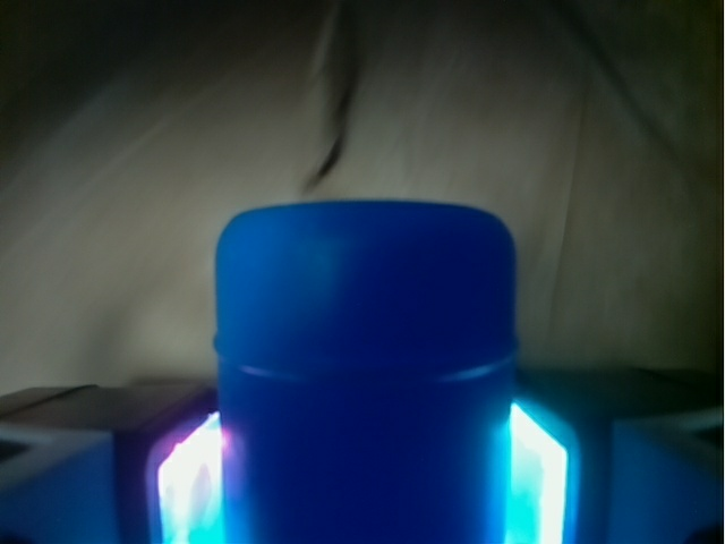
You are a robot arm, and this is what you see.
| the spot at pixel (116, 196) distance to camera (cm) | 9 |
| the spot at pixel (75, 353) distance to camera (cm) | 8 |
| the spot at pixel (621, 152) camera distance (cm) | 8 |
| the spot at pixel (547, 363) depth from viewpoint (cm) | 8 |
